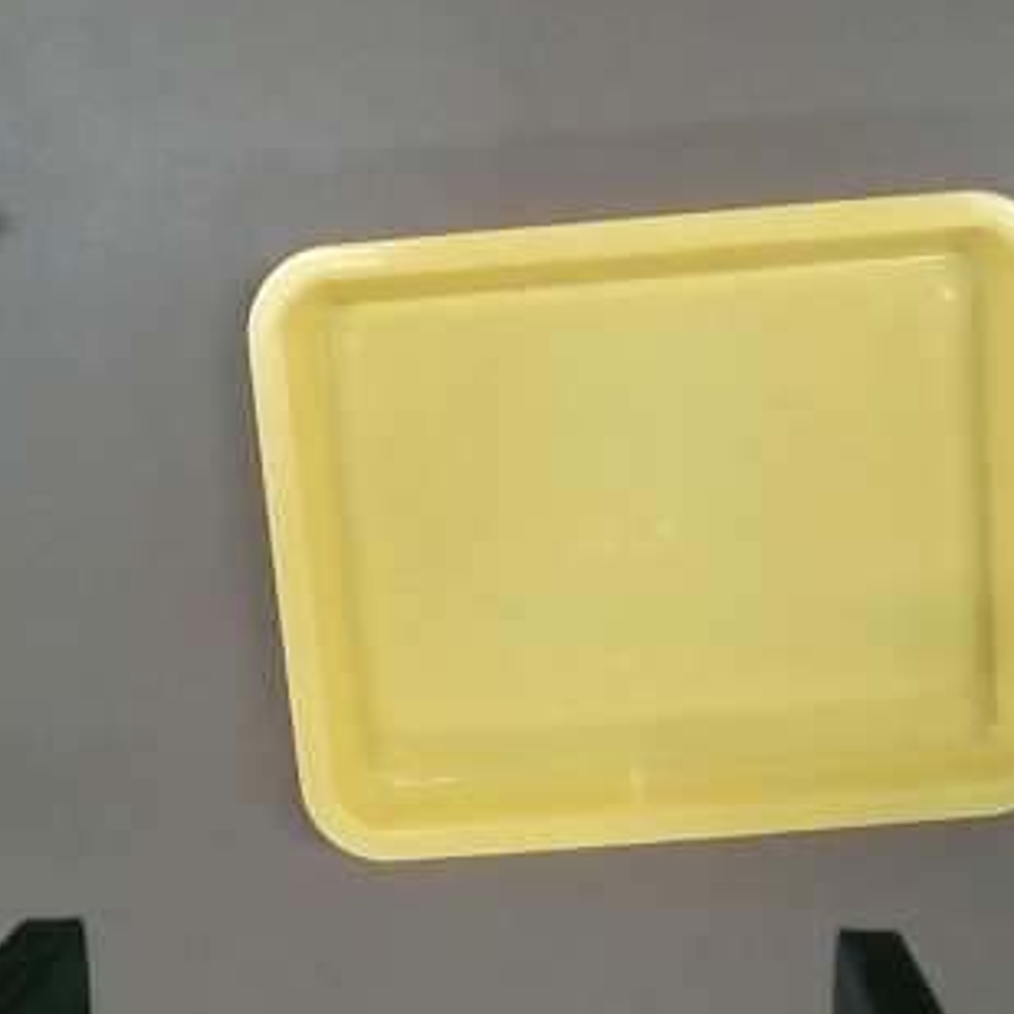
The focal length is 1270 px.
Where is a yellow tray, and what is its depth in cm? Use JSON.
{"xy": [667, 526], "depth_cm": 55.7}
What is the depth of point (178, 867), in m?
0.584
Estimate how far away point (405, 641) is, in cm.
56.6
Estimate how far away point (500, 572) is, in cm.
56.1
